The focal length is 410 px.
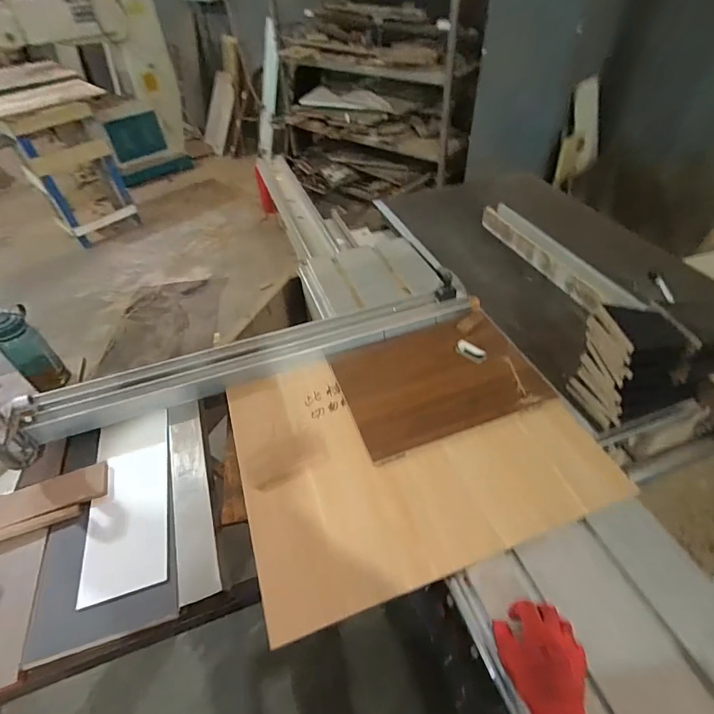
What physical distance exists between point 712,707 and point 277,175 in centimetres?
209.2

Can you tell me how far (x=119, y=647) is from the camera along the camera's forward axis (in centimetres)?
67.8

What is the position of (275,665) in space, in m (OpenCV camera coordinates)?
(-0.238, 0.904, 1.215)

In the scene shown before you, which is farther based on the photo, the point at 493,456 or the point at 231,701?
the point at 231,701

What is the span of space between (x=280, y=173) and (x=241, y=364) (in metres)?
1.333

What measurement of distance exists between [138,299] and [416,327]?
204.1cm

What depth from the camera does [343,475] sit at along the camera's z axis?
786 mm

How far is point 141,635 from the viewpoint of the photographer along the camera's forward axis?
67.9 centimetres

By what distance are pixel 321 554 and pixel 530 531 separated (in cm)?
35.4

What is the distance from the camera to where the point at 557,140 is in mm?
2054

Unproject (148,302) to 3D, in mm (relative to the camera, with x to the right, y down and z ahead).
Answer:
(-1215, -317, 2413)

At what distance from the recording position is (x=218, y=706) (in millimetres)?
1177

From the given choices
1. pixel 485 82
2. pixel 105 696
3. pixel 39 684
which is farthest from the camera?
pixel 485 82

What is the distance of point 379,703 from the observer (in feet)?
3.811

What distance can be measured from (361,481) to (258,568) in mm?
226

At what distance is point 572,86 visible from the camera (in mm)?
1944

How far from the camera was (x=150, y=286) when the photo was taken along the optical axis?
8.445 ft

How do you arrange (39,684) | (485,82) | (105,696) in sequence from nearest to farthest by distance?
(39,684)
(105,696)
(485,82)

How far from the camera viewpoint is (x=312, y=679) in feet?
3.909

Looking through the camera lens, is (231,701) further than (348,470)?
Yes

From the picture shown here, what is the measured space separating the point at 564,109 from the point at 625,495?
6.504ft

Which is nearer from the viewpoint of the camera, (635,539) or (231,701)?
(635,539)

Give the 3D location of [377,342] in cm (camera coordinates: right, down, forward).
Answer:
(5.2, -3.6, 105.0)
